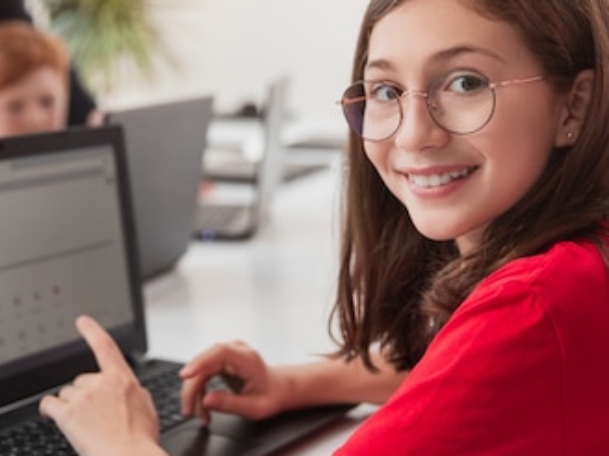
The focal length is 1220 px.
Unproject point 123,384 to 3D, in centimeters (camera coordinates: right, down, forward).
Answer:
(-17, 15, 114)

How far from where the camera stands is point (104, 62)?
16.2 feet

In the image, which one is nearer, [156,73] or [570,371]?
[570,371]

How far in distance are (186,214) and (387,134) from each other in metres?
1.08

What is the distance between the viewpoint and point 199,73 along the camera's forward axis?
17.3ft

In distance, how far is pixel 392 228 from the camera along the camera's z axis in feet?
3.90

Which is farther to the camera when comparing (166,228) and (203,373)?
(166,228)

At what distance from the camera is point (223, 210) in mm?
2539

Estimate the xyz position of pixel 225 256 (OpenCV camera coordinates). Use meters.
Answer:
(-0.14, 0.05, 2.21)

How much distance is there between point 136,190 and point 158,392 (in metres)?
0.59

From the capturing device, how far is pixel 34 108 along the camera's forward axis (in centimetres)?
244

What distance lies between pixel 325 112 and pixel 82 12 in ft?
3.57

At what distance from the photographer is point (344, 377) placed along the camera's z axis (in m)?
1.34

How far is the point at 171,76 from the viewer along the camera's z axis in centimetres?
532

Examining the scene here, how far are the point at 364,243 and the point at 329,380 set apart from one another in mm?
210

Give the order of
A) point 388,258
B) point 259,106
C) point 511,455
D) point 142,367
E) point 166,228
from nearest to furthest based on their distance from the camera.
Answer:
point 511,455 < point 388,258 < point 142,367 < point 166,228 < point 259,106

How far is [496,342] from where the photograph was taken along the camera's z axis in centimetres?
85

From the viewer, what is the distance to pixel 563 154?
101 cm

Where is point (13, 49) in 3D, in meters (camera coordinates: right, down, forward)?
(-0.58, -0.36, 2.43)

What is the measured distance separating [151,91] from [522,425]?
15.2 ft

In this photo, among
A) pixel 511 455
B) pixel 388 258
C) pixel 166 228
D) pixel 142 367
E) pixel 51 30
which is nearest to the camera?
pixel 511 455

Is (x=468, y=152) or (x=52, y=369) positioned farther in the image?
(x=52, y=369)

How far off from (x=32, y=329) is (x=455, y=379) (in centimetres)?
60
